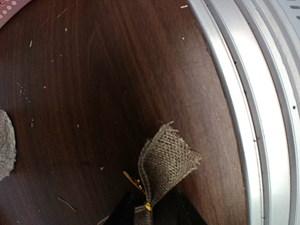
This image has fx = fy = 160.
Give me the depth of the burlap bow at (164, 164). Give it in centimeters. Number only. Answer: 9.9
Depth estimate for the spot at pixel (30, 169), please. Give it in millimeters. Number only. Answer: 137
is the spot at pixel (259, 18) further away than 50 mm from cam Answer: yes
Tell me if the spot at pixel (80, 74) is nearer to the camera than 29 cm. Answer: yes
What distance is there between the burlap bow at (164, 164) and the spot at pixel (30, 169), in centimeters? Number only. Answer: 15.6
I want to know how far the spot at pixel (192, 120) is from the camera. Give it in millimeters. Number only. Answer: 106
